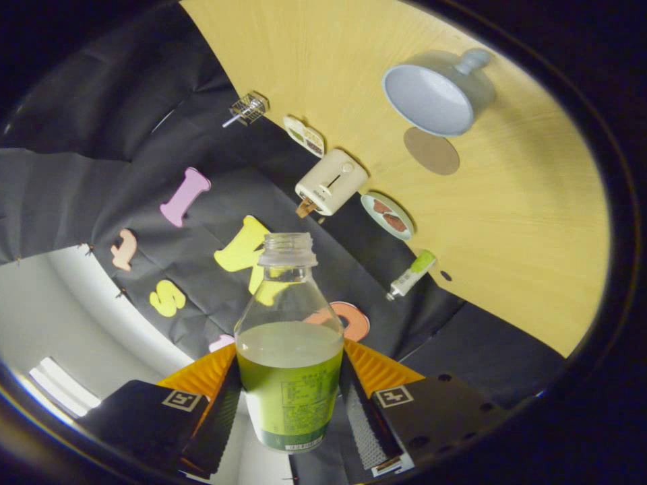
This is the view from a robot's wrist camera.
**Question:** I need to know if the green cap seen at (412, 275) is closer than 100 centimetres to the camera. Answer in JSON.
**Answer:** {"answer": true}

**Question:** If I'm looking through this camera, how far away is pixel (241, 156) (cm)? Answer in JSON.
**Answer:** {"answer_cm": 78.8}

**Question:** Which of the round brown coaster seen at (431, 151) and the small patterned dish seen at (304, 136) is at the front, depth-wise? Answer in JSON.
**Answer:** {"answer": "round brown coaster"}

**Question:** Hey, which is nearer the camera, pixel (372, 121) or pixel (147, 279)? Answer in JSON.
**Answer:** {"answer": "pixel (372, 121)"}

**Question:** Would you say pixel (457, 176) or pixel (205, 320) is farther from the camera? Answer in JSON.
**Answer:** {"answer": "pixel (205, 320)"}

